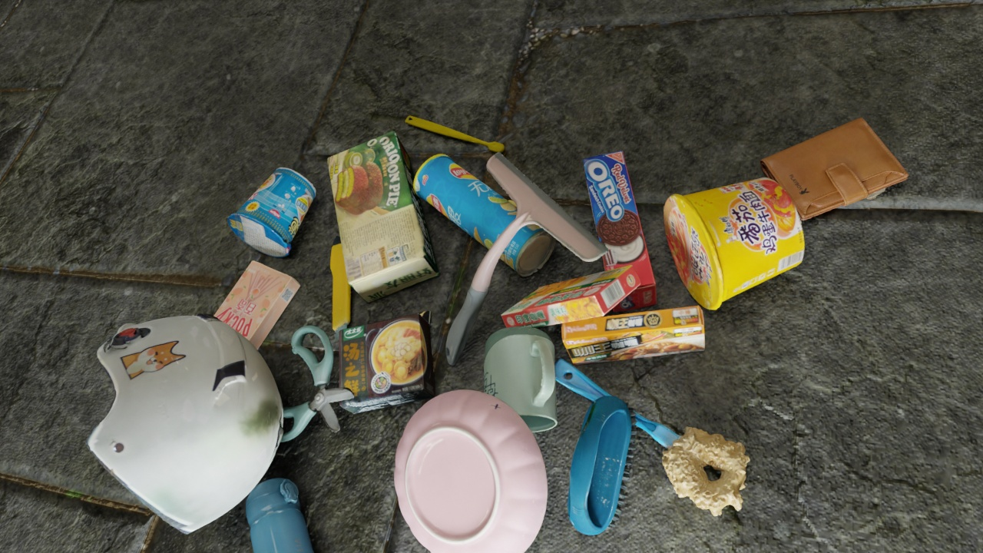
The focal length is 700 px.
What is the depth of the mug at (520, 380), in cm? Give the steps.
Opposite edges: (533, 327), (533, 432)
Real size parallel to the image plane ≈ 11.8 cm
Apparent size = 432 - 327 = 105 px
Distance from the camera = focal length · real size / apparent size = 700 · 11.8 / 105 = 78.7 cm
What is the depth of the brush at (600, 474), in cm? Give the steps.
Opposite edges: (612, 396), (585, 535)
Real size parallel to the image plane ≈ 14.7 cm
Apparent size = √((612 - 585)² + (535 - 396)²) = 142 px
Distance from the camera = focal length · real size / apparent size = 700 · 14.7 / 142 = 72.5 cm
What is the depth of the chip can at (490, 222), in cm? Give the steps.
Opposite edges: (421, 165), (546, 262)
Real size parallel to the image plane ≈ 21.2 cm
Apparent size = √((546 - 421)² + (262 - 165)²) = 158 px
Distance from the camera = focal length · real size / apparent size = 700 · 21.2 / 158 = 93.9 cm
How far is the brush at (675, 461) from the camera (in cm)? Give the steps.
Opposite edges: (555, 378), (746, 469)
Real size parallel to the image plane ≈ 23.1 cm
Apparent size = √((746 - 555)² + (469 - 378)²) = 212 px
Distance from the camera = focal length · real size / apparent size = 700 · 23.1 / 212 = 76.3 cm
